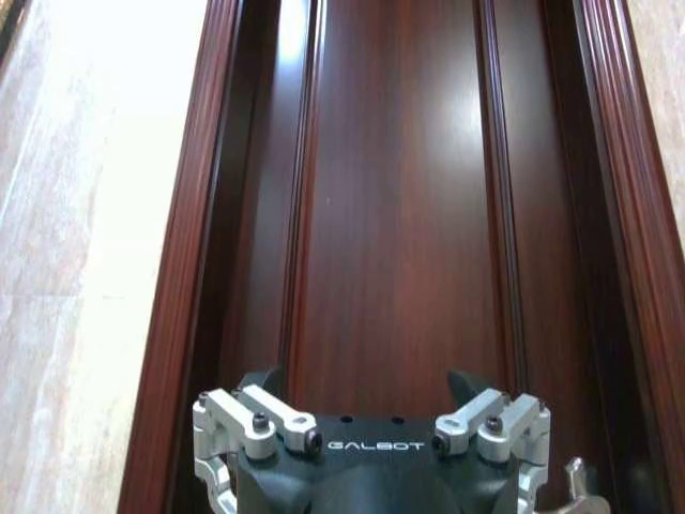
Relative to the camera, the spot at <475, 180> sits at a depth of 69.5 cm.
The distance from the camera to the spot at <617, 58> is 59.9 cm.
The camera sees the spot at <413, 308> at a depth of 64.3 cm.
